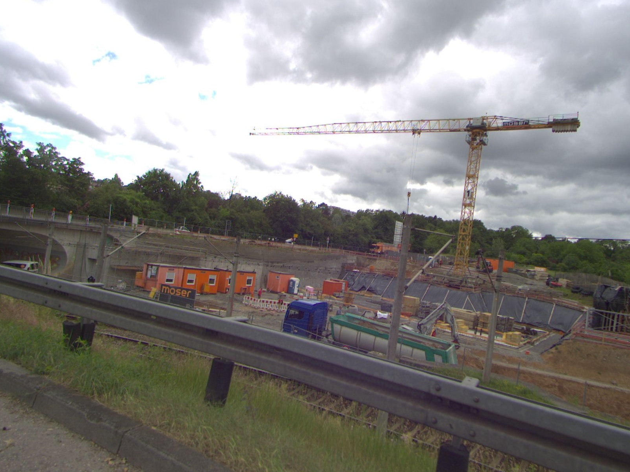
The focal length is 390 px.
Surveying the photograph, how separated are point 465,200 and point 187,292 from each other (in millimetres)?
50734

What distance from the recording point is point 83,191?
60.1 metres

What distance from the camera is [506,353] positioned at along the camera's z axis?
34.7 meters

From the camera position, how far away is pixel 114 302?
114ft

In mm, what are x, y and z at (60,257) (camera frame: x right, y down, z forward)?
(-27177, 2219, 42863)

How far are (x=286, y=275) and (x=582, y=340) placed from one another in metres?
37.1

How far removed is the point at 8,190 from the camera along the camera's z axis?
51.5 meters

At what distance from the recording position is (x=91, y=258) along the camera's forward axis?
43.2 m

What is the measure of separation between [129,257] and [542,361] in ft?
142

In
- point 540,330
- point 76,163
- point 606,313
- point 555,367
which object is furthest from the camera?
point 76,163

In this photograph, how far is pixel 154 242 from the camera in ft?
147

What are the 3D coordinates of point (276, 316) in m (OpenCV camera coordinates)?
(-3.76, 7.57, 38.02)

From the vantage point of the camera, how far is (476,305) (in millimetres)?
58963

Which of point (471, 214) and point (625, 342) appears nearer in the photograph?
point (625, 342)

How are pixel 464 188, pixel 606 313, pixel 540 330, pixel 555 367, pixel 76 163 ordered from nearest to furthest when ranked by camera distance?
pixel 555 367 < pixel 606 313 < pixel 540 330 < pixel 76 163 < pixel 464 188

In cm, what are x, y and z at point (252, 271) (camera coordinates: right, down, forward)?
(-925, 516, 5809)

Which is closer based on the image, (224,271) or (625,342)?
(625,342)

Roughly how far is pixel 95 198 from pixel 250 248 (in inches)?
953

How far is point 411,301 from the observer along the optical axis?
2065 inches

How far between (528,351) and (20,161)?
207ft

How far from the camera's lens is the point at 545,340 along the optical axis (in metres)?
44.9

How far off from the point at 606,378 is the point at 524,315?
87.7 ft

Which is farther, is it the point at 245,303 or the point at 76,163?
the point at 76,163
